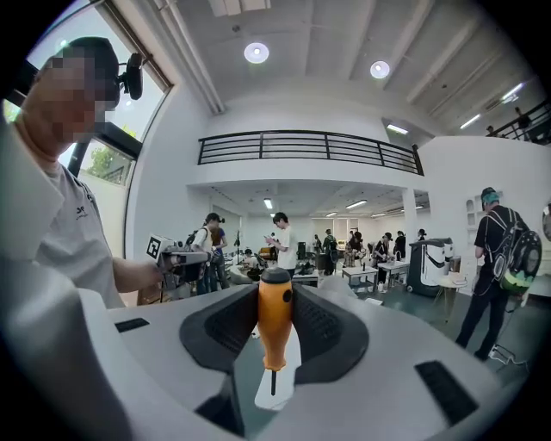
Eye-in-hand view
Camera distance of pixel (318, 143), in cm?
267.5 cm
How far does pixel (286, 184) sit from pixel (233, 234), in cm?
358.7 cm
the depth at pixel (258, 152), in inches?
105.2 in
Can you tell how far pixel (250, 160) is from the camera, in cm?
249.3 cm
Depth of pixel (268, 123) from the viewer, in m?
2.814 m
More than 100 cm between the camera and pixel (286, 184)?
yes
